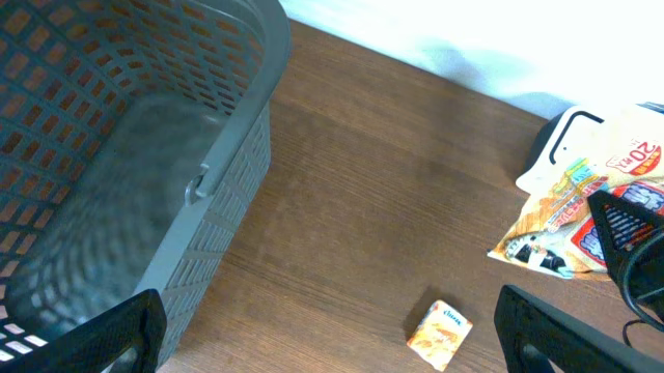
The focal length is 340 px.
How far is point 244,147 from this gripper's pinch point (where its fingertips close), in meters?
0.233

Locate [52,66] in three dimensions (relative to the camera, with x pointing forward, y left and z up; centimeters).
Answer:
(37.0, 31.1, 13.5)

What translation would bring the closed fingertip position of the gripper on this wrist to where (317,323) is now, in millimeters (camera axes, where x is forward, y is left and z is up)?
(377, 19, -157)

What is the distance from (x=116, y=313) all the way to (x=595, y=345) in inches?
4.00

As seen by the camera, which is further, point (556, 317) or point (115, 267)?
point (115, 267)

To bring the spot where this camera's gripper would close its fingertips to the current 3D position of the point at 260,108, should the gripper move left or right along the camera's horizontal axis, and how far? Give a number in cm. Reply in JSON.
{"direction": "left", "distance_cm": 5.1}

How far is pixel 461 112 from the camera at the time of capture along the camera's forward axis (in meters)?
0.566

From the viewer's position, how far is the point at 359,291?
486 mm

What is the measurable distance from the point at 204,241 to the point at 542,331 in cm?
29.2

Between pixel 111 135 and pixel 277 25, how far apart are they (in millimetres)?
376

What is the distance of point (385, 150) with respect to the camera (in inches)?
21.43

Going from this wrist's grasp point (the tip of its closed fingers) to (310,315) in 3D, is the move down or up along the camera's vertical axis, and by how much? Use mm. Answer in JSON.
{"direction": "down", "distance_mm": 146}

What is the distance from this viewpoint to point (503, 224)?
0.520 meters

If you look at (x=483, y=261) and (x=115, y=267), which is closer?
(x=115, y=267)

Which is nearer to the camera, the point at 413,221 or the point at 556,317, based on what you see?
the point at 556,317

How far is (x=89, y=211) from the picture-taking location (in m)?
0.474

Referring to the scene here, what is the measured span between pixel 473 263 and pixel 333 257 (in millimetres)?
210

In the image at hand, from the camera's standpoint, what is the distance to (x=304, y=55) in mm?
584

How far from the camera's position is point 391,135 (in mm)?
551

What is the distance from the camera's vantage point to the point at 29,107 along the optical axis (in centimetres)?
36.7

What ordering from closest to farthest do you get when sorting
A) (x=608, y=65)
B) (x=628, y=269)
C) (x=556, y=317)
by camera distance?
(x=556, y=317)
(x=628, y=269)
(x=608, y=65)

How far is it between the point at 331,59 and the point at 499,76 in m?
0.277

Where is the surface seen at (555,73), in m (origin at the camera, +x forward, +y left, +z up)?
(0.486, -0.325, 0.168)

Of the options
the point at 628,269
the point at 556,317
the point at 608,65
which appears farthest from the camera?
the point at 608,65

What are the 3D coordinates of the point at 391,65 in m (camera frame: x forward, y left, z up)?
(0.585, -0.103, 0.213)

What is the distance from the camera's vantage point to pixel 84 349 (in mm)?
68

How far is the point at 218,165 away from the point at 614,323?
1.943ft
